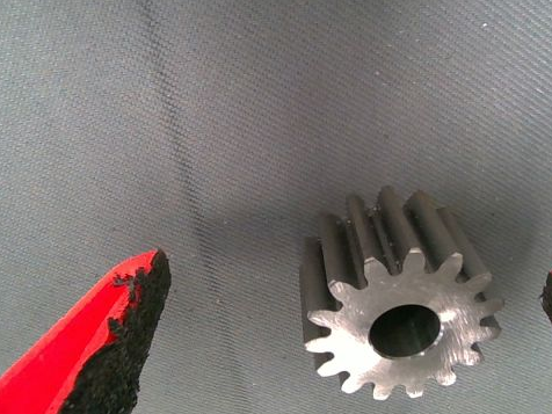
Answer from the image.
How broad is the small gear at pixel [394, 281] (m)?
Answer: About 0.038 meters.
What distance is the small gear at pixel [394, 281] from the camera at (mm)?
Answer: About 84 millimeters.
